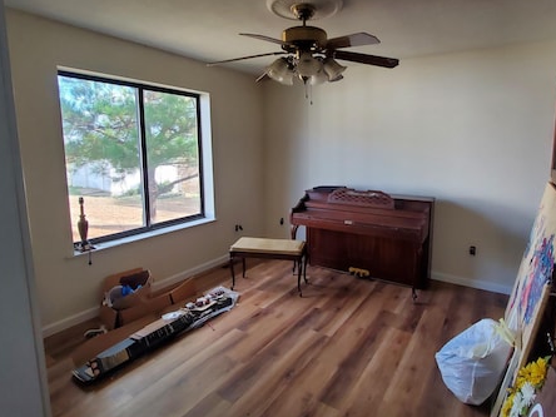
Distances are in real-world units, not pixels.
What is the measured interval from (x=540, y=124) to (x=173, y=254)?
12.3 ft

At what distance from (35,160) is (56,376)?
149 centimetres

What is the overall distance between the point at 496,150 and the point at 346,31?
1.84m

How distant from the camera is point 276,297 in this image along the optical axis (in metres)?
3.26

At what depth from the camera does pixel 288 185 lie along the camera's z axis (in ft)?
14.7

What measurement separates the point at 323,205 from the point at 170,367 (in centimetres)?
202

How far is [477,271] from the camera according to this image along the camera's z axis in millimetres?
3303

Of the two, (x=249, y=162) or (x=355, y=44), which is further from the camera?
(x=249, y=162)

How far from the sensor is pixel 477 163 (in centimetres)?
313

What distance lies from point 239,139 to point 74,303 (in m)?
2.41

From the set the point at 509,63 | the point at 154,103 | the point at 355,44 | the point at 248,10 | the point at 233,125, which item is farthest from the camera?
the point at 233,125

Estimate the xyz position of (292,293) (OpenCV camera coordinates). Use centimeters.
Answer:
(16, 82, 332)

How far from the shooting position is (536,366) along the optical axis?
1.37 m

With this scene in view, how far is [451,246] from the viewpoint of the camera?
3.41 metres

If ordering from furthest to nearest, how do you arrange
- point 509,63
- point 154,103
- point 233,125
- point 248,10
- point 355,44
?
point 233,125 > point 154,103 > point 509,63 > point 248,10 > point 355,44

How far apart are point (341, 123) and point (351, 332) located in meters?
2.36

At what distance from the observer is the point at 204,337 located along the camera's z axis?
8.72ft

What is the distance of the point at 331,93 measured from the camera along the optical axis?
3878mm

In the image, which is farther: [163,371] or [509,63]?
[509,63]

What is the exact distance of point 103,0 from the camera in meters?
2.12

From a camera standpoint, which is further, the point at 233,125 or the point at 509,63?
the point at 233,125

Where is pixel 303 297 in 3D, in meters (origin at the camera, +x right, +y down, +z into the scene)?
(0.26, 0.84, 3.24)

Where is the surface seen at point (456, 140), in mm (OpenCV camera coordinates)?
(1821, -692, 3205)
